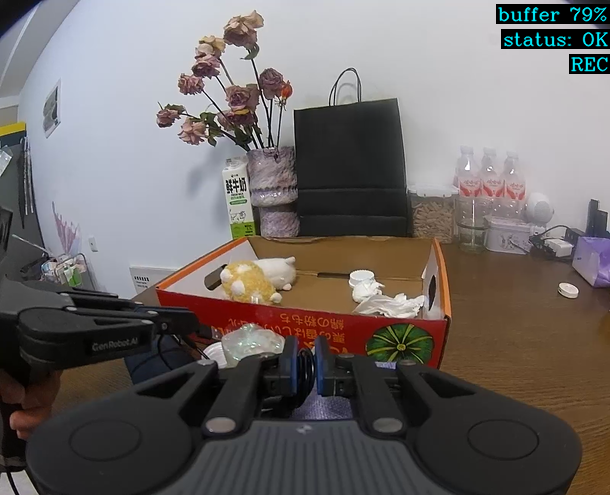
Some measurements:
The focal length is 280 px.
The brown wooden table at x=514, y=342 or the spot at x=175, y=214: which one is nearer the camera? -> brown wooden table at x=514, y=342
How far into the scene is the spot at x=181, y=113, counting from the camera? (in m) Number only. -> 0.636
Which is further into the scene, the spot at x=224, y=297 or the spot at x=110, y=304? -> spot at x=224, y=297
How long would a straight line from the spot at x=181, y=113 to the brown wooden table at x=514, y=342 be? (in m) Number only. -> 0.872
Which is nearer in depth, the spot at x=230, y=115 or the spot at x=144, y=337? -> spot at x=144, y=337
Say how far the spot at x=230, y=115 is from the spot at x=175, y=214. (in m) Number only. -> 0.586
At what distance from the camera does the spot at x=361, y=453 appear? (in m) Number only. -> 0.048
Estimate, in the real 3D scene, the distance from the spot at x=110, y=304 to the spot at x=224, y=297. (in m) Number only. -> 0.243
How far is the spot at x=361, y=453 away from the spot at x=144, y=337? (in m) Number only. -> 0.141
